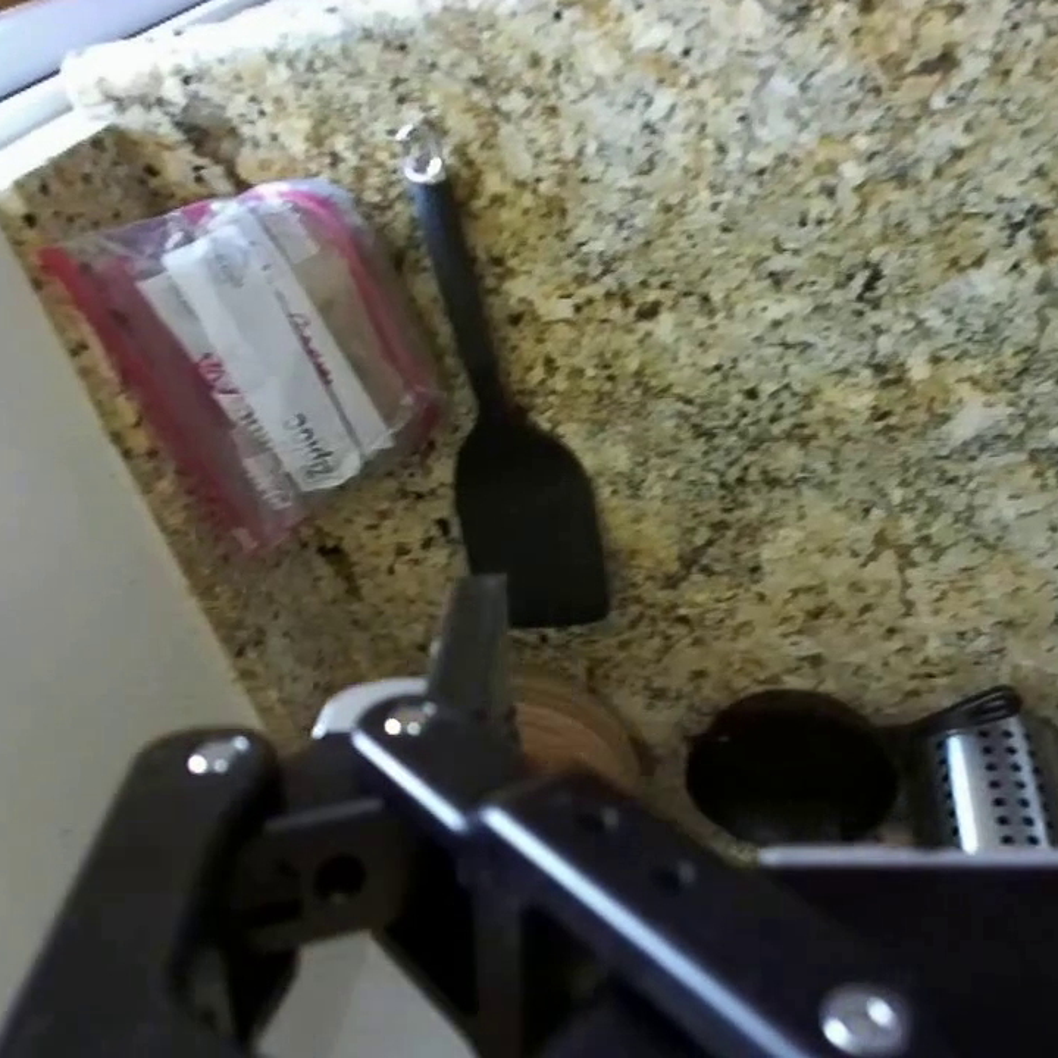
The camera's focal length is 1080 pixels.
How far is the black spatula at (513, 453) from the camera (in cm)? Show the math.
True size ≈ 33.7 cm
Opposite edges: (438, 136), (555, 628)
Size in the image = √((555 − 438)² + (628 − 136)²) = 506 px
Depth = focal length × true size / size in the image = 1080 × 33.7 / 506 = 71.9 cm
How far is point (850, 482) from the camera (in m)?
0.691
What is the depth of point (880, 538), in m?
0.713
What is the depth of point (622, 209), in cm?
60.3
